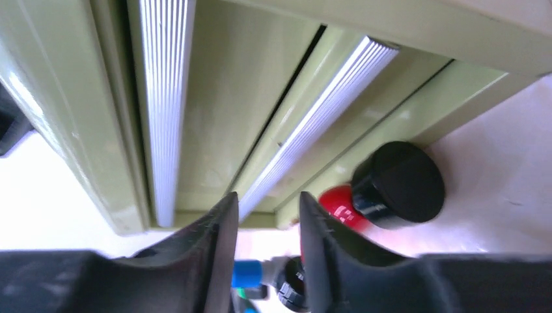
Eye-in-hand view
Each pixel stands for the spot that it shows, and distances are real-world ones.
- Tell me how far it is between point (x=496, y=243) and point (x=25, y=73). Tell me briefly.
- The distance is about 0.189 metres.
- How far is point (x=445, y=294) away from point (x=531, y=114)? Tell me briefly.
- Estimated: 0.111 metres.
- Along the viewing direction, how far away is point (x=261, y=164)? Tell me briefly.
- Somewhere near 0.173 metres.
- Compute the depth of point (x=504, y=83) in camera coordinates. Tell me briefly.
- The depth is 0.114 metres.
- What's the range from the camera to point (x=25, y=73)? Tell me briefly.
- Roughly 0.095 metres from the viewpoint.
- Need to know if point (x=496, y=243) is further from the camera than point (x=445, y=294). Return a boolean.
- True
- In the actual world, point (x=261, y=164) is how far from point (x=504, y=83)? Tell me briefly.
- Roughly 0.123 metres in a straight line.
- Find the depth of point (x=483, y=57). Tell me briefly.
- That's 0.099 metres.
